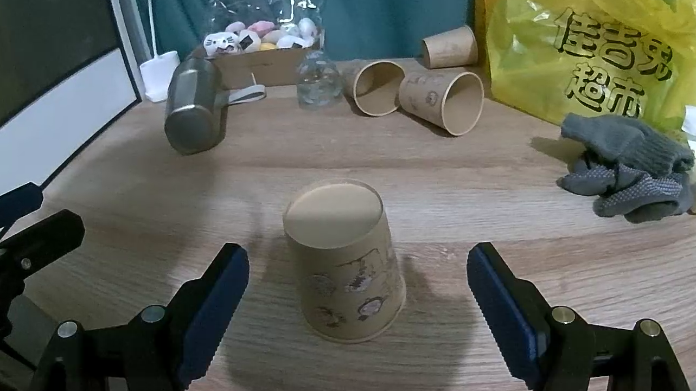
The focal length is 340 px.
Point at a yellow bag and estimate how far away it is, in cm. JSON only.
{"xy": [583, 36], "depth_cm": 31.8}
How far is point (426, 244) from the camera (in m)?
0.243
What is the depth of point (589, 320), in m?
0.160
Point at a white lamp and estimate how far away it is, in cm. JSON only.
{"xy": [155, 70], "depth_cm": 56.9}
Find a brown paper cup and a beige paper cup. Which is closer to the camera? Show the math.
Brown paper cup: pixel (439, 107), depth ≈ 33.5 cm
Beige paper cup: pixel (349, 279), depth ≈ 15.7 cm
Compare the depths: 15.7 < 33.5
Closer to the camera: beige paper cup
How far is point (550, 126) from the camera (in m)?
0.356
